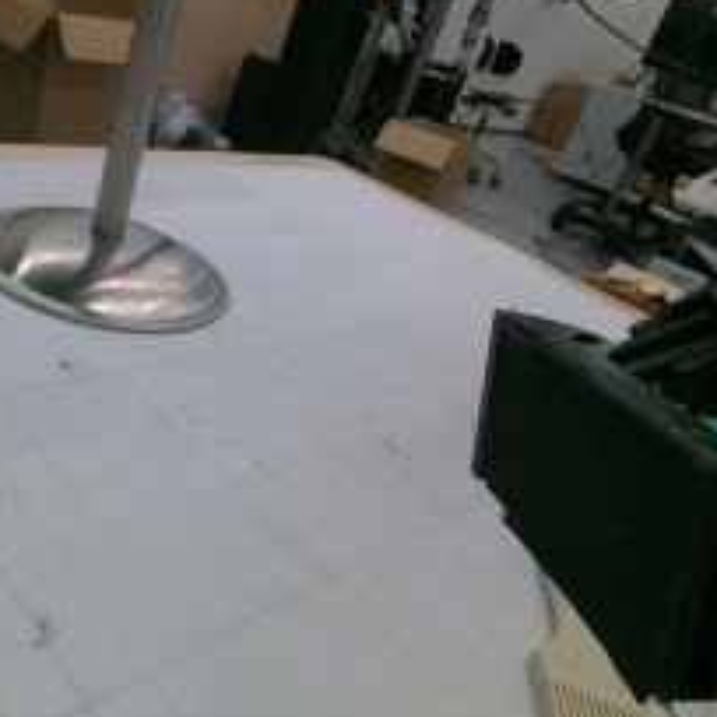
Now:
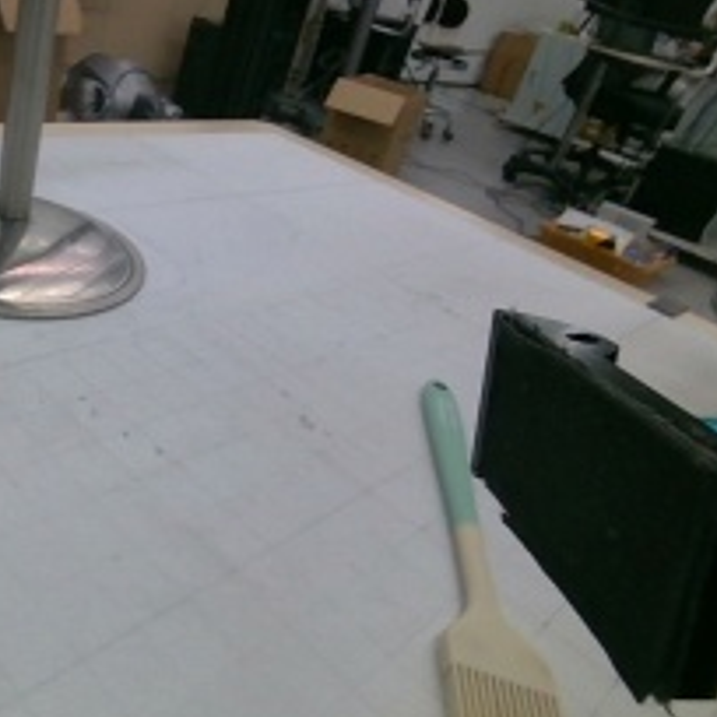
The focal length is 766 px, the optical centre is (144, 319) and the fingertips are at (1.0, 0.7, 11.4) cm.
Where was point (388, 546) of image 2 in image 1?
[477, 567]
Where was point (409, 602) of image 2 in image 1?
[501, 621]
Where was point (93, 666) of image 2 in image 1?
[211, 653]
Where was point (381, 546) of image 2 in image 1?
[471, 566]
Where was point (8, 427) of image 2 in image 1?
[115, 430]
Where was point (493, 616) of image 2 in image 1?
[583, 640]
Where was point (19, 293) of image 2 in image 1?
[111, 305]
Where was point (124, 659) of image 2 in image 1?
[239, 649]
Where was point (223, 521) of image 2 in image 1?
[319, 531]
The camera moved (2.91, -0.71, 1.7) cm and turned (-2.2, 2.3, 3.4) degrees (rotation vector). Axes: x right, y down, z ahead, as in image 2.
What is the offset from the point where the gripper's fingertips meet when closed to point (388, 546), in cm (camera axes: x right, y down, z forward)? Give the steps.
Match in image 1: (477, 567)
Lens distortion: small
Without the rotation = (477, 567) rotated by (2.2, -2.3, -3.4) degrees = (450, 512)
Disparity in x = 450 - 388 = 62 px
Pixels from centre = 450 - 144 = 306 px
Depth = (focal length * move right - pixels from centre * move ahead) / disparity = (766 * 2.91 - 306 * 1.7) / 62 = (2229.06 - 520.2) / 62 = 1708.86 / 62 = 27.6 cm
Right of the camera = (x - centre x) * depth / focal length = (388 - 144) * 27.6 / 766 = 8.8 cm
Down from the camera = (y - centre y) * depth / focal length = (546 - 319) * 27.6 / 766 = 8.2 cm
From the fingertips = (right, down, depth) - fingertips = (8.8, 8.2, 27.6) - (1.0, 0.7, 11.4) = (7.8, 7.5, 16.2) cm
Would closing now pinch that exact spot? no
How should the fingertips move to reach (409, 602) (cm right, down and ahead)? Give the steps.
Match in image 1: (501, 621)
Lens distortion: small
Without the rotation = (501, 621) rotated by (2.2, -2.3, -3.4) degrees = (475, 562)
Disparity in x = 475 - 409 = 66 px
Pixels from centre = 475 - 144 = 331 px
Depth = (focal length * move right - pixels from centre * move ahead) / disparity = (766 * 2.91 - 331 * 1.7) / 66 = (2229.06 - 562.7) / 66 = 1666.36 / 66 = 25.2 cm
Right of the camera = (x - centre x) * depth / focal length = (409 - 144) * 25.2 / 766 = 8.7 cm
Down from the camera = (y - centre y) * depth / focal length = (602 - 319) * 25.2 / 766 = 9.3 cm
From the fingertips = (right, down, depth) - fingertips = (8.7, 9.3, 25.2) - (1.0, 0.7, 11.4) = (7.7, 8.6, 13.8) cm
Would closing now pinch that exact spot? no
